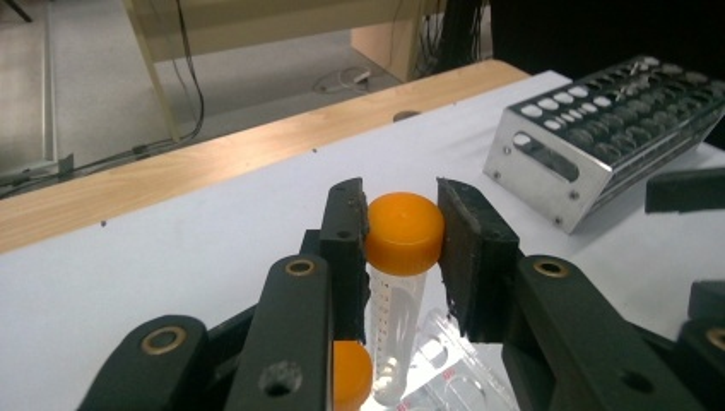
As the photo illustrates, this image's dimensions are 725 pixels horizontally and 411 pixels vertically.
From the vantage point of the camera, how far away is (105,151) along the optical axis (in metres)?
1.477

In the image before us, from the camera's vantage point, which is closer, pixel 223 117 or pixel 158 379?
pixel 158 379

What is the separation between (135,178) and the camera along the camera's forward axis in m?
0.377

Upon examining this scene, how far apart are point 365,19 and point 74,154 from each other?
131.4cm

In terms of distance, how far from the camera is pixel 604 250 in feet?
1.007

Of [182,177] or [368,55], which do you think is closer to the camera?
[182,177]

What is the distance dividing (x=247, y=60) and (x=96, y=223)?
6.640ft

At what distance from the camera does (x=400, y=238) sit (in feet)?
0.304

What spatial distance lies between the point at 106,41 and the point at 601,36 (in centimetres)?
260.8

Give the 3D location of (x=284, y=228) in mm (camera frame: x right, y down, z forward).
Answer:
(-63, 20, 310)

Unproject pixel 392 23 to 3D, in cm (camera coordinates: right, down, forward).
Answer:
(16.2, -91.3, 185.9)

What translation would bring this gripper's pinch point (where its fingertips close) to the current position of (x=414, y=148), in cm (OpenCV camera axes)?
(4.8, -6.8, 28.8)

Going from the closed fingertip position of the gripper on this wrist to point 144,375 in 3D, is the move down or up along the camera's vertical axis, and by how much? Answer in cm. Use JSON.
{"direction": "down", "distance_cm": 1.6}

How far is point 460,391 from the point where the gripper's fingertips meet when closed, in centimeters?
9.1

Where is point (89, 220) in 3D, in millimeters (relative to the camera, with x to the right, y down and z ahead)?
(-246, 14, 334)

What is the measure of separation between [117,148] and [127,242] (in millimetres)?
1474

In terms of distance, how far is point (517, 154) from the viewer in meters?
0.331

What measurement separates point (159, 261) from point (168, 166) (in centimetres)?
14.8

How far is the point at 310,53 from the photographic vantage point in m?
2.224

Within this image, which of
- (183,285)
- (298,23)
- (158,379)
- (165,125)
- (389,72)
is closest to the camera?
(158,379)

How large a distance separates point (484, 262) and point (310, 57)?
2.307 metres

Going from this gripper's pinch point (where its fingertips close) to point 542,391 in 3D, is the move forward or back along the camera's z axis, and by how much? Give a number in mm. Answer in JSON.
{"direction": "back", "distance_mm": 47}

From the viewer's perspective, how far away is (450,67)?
1.502 m

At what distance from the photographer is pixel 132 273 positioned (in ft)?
0.894

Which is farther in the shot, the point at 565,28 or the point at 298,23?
the point at 298,23

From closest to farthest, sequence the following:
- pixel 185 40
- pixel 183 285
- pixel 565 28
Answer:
1. pixel 183 285
2. pixel 565 28
3. pixel 185 40

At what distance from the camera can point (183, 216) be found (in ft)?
1.034
